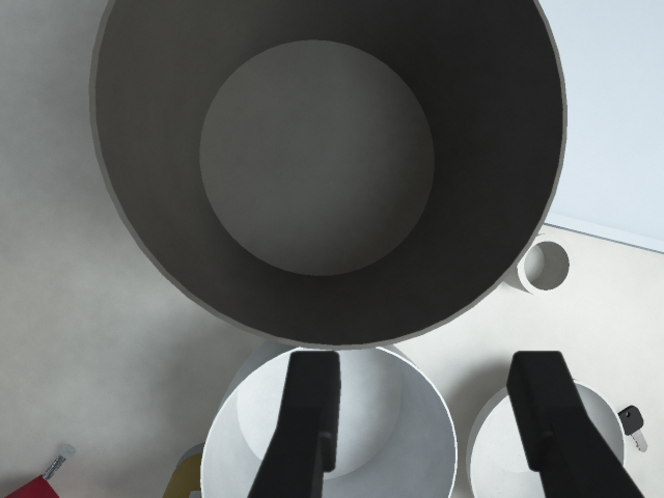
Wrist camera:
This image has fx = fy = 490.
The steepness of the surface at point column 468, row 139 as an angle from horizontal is 84 deg.
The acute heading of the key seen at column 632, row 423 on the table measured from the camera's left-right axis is 62 deg.
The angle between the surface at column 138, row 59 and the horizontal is 87 deg.
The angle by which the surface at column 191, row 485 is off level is 90 deg.
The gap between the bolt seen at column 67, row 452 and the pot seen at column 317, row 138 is 16 cm.
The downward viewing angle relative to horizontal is 84 deg.
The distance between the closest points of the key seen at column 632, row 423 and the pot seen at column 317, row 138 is 22 cm.
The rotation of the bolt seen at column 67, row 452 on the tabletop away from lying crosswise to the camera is 51 deg.
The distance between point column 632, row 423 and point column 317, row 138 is 32 cm.
